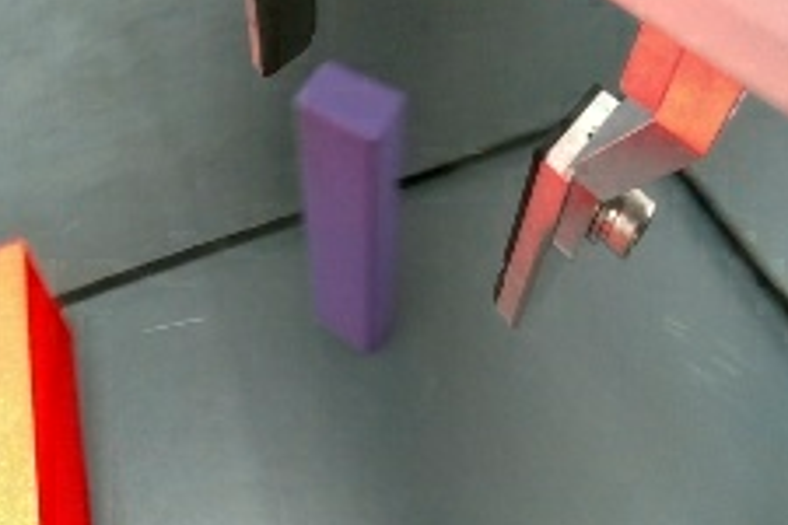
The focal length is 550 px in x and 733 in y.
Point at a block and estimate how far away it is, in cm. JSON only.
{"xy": [351, 124], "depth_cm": 18.4}
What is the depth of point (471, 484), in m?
0.228
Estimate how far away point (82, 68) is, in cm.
25.7
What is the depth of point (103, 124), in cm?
26.2
